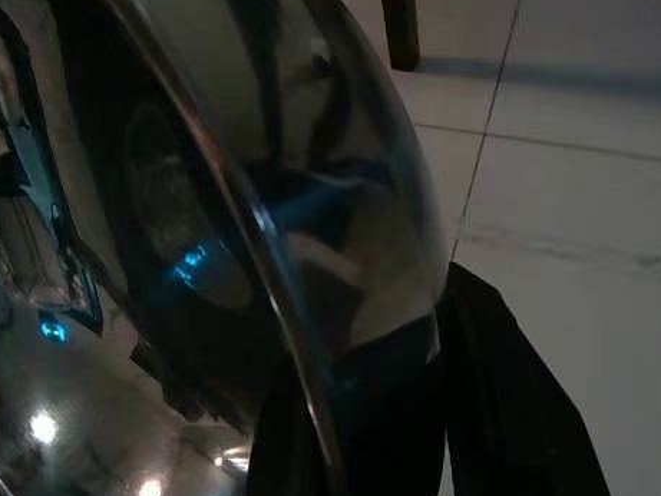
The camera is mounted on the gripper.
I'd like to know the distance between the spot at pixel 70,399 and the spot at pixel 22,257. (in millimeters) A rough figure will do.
48 millimeters
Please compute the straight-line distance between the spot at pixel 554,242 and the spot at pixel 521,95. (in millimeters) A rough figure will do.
262 millimeters
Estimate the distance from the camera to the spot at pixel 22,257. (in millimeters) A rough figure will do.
183 millimeters
